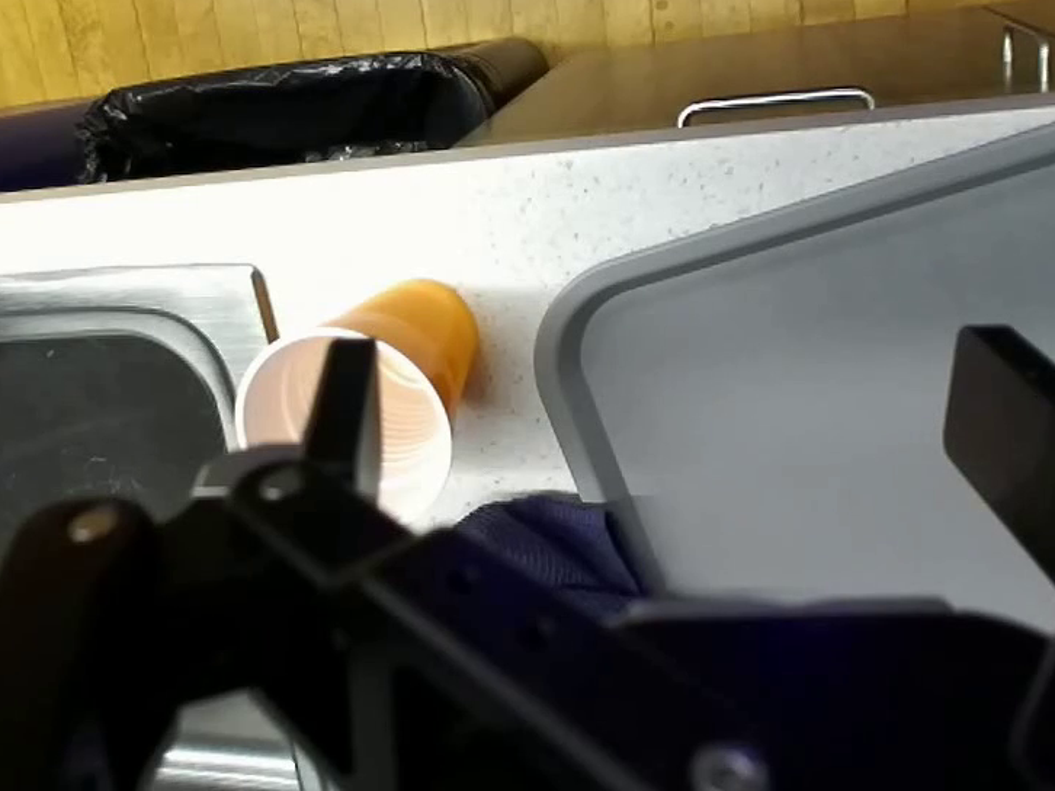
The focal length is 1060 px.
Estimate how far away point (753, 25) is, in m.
1.275
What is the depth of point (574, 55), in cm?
133.7
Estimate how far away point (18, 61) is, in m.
1.539
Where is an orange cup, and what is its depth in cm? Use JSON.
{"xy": [420, 323], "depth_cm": 47.4}
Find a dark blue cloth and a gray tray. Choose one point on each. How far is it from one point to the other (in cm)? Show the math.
Dark blue cloth: pixel (550, 531), depth ~ 52.1 cm
Gray tray: pixel (743, 352), depth ~ 49.9 cm
Offset across the image ~ 12.7 cm
Depth offset = 52.1 - 49.9 = 2.2 cm
Total distance = sqrt(offset across the image**2 + depth offset**2) = sqrt(12.7**2 + 2.2**2) = 12.9 cm
